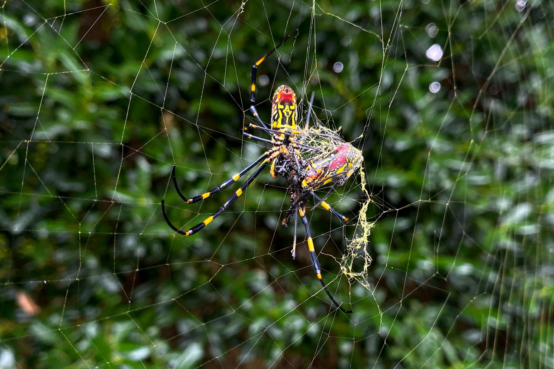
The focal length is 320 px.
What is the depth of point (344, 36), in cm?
12.4
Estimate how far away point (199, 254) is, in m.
0.115
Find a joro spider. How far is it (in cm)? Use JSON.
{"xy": [290, 162], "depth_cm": 8.7}
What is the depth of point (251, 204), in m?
0.111
